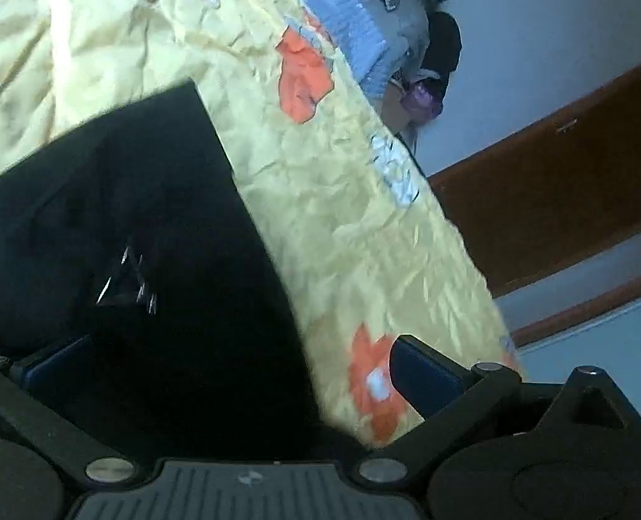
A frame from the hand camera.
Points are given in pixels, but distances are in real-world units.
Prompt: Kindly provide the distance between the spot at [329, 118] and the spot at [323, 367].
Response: around 27.6 cm

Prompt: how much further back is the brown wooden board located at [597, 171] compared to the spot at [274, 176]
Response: around 175.9 cm

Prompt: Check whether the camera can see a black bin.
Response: nope

